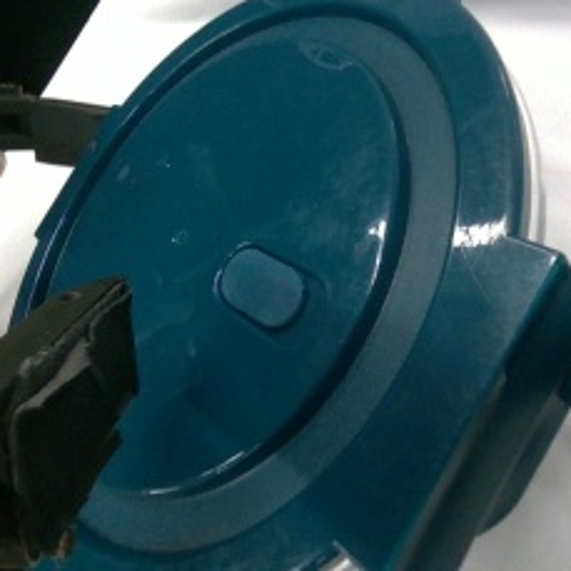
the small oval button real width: 1 cm
